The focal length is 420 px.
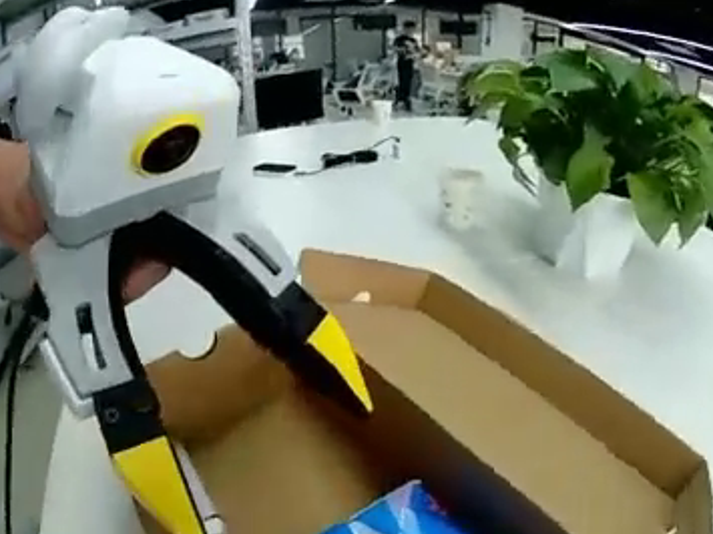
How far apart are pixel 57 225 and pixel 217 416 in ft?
0.724

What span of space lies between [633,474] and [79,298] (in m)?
0.345

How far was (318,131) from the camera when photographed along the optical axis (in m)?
1.365

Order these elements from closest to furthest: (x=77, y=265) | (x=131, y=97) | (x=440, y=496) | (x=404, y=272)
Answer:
(x=131, y=97)
(x=77, y=265)
(x=440, y=496)
(x=404, y=272)

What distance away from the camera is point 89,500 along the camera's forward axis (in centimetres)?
24.8

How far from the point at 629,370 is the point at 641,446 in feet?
0.447

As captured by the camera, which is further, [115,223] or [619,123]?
[619,123]

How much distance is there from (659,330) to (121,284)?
1.733ft

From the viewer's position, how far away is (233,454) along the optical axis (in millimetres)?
287

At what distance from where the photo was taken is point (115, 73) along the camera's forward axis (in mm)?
109

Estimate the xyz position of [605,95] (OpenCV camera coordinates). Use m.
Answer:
(0.259, -0.205, 0.380)

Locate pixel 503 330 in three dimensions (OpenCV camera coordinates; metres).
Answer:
(0.123, 0.050, 0.337)

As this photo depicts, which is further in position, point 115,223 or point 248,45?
point 248,45

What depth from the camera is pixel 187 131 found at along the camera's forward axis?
0.130 meters

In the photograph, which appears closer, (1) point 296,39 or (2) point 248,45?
(2) point 248,45

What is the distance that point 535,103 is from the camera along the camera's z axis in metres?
0.447

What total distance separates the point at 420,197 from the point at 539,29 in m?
6.354

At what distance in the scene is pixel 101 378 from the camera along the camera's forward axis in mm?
123

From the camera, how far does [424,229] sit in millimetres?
632

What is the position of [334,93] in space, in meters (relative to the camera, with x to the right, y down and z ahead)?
(-0.285, -2.118, 4.817)

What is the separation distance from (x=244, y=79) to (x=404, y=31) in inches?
190.12

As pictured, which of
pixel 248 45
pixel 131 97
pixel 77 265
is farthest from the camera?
pixel 248 45

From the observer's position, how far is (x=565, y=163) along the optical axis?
0.440 metres
